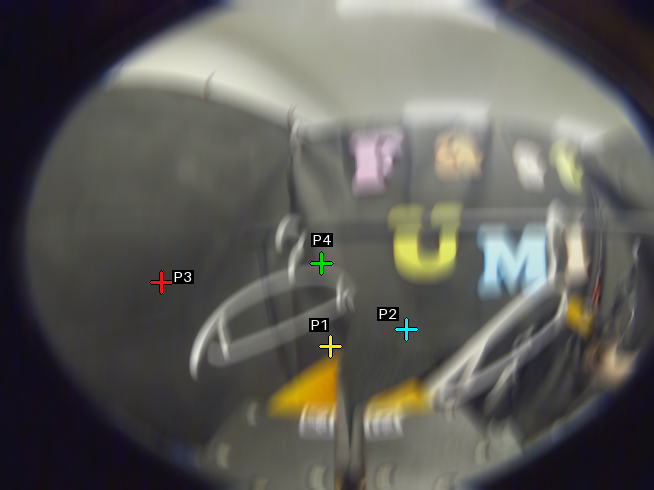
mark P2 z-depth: 86cm.
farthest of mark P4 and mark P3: Mark P4.
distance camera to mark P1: 100cm.
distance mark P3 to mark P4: 71cm.
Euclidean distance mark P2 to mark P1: 40cm.
